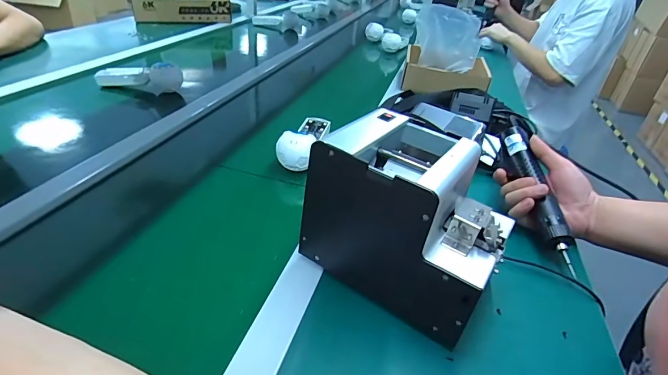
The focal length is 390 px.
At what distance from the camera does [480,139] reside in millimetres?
649

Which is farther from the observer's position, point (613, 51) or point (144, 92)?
point (613, 51)

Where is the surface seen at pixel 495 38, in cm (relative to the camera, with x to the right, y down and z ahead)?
(58.1, -53.6, 139.0)

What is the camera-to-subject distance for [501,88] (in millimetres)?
1473

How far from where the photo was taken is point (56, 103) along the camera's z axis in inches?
29.98

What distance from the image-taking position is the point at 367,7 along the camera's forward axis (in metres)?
2.60

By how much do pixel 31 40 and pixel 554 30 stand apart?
1.56 meters

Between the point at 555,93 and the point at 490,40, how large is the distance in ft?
0.97

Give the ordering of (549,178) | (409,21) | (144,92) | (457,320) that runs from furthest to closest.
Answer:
(409,21) → (144,92) → (549,178) → (457,320)

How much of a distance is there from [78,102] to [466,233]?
0.80 m

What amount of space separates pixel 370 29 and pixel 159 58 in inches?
29.12

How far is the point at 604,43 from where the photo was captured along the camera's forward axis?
116.7cm

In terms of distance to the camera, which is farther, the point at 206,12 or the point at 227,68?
the point at 227,68

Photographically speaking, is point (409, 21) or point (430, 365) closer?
point (430, 365)

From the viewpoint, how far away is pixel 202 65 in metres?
1.46

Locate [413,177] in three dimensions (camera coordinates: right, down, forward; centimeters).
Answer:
(7.6, -1.0, 36.9)

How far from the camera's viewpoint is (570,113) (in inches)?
54.04

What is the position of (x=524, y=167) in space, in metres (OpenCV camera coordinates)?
(0.267, -0.027, 0.540)

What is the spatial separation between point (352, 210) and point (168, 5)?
1.28 meters

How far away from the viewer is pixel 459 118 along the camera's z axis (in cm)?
66.6

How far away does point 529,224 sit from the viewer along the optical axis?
51.4 centimetres

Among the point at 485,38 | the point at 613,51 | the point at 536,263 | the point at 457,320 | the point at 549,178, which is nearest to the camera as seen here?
the point at 457,320

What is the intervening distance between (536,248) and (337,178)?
0.30 m
